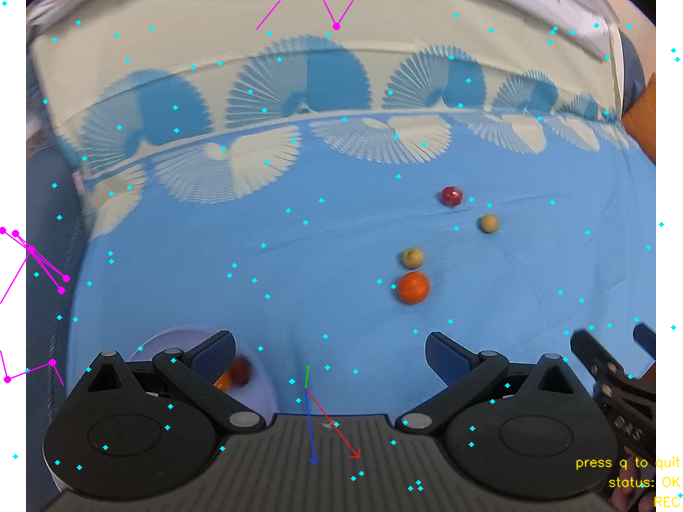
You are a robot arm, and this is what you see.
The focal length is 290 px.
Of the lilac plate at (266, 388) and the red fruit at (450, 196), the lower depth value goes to the lilac plate.
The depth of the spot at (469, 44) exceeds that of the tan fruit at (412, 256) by 0.099 m.
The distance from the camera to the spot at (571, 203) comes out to 0.424 m.
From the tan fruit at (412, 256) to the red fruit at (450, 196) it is 0.130 m.
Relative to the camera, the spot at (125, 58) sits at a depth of 0.307 m.
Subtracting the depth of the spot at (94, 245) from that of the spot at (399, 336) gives -0.072 m.
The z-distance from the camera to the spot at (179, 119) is 0.428 m.
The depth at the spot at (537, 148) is 0.509 m.
